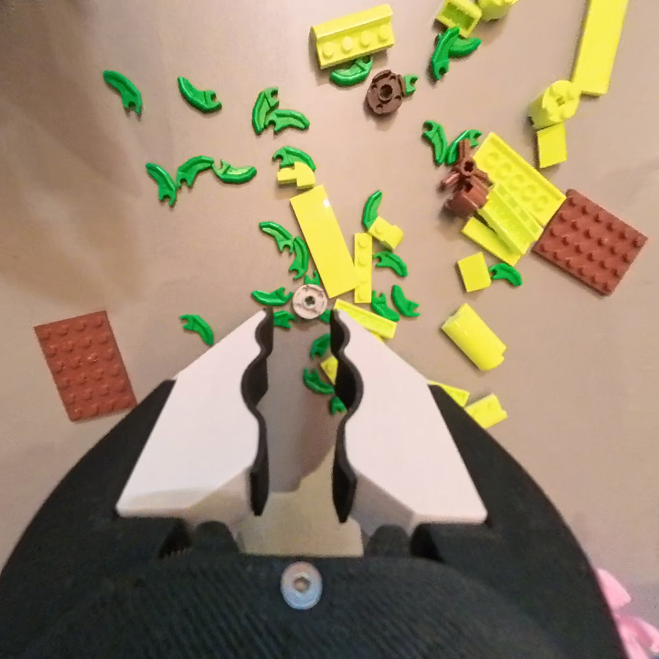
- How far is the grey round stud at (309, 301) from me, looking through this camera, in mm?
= 169
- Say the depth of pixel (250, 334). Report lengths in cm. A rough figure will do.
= 11
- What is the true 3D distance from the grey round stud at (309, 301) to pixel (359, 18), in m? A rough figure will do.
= 0.12
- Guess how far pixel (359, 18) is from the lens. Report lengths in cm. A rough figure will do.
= 15
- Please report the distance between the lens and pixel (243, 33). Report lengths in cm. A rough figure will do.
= 15
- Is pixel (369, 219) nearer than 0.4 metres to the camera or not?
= Yes
